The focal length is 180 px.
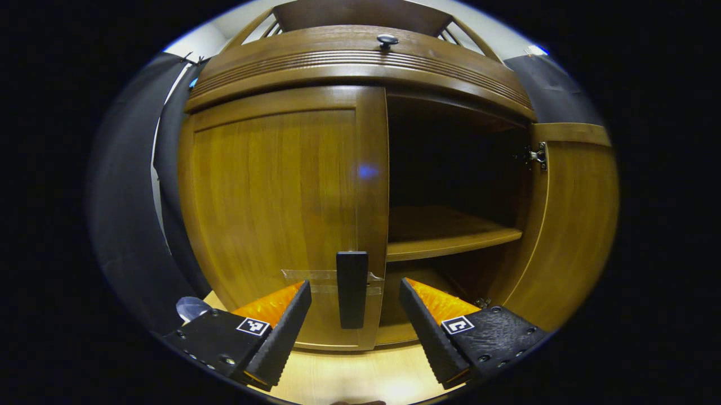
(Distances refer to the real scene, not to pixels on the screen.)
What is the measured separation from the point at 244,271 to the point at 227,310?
5.97 inches

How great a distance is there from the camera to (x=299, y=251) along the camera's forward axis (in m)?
0.197

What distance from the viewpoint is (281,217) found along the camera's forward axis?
0.183 meters

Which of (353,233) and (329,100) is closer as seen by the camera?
(329,100)

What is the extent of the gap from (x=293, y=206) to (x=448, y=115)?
10.61 inches

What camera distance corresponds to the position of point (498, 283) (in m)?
0.264

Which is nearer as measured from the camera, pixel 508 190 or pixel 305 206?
pixel 305 206

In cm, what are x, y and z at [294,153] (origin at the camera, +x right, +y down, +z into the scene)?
(-6.5, -5.8, 16.7)

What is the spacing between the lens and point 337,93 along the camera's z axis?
15.3cm

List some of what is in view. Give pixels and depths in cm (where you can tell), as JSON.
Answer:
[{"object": "cabinet", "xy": [361, 61]}, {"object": "black handle", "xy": [352, 289], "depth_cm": 17.3}]

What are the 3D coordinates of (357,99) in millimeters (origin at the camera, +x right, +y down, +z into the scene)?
(-2, -123, 158)

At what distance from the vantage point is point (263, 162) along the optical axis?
164mm

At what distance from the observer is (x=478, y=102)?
0.547ft

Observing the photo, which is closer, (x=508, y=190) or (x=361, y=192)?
(x=361, y=192)

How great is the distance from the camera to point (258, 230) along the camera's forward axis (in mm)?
183

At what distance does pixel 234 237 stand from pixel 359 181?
0.171 meters

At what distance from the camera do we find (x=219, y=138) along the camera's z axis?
0.474ft

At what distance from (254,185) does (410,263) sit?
0.613 m
